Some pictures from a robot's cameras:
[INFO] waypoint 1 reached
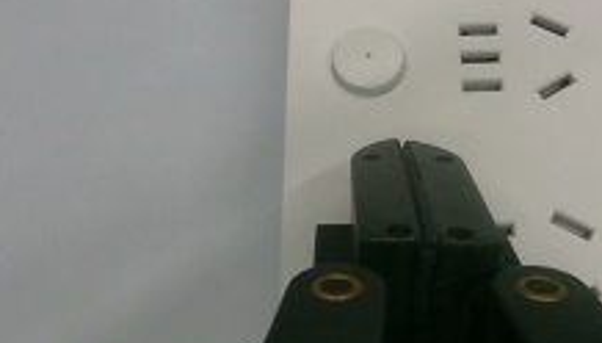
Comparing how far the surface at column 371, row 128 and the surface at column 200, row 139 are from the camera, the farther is the surface at column 200, row 139.
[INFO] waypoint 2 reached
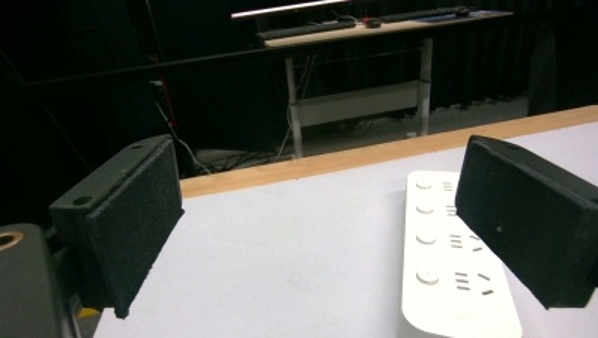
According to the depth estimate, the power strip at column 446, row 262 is 24.7 cm from the camera.
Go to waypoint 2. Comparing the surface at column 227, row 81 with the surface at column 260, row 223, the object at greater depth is the surface at column 227, row 81.
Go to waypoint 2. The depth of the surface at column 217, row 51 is 188.2 cm.
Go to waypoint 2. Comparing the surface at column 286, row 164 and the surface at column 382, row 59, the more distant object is the surface at column 382, row 59.
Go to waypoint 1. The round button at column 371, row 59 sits 12.6 cm from the camera.
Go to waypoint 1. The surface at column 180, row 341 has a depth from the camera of 14.0 cm.
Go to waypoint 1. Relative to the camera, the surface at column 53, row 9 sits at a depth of 18.5 cm.
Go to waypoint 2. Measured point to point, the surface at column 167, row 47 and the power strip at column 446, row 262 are 202.6 cm apart.
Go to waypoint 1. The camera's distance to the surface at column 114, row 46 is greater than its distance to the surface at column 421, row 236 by 9.8 cm.
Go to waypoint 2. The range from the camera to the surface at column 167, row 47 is 189.2 cm.
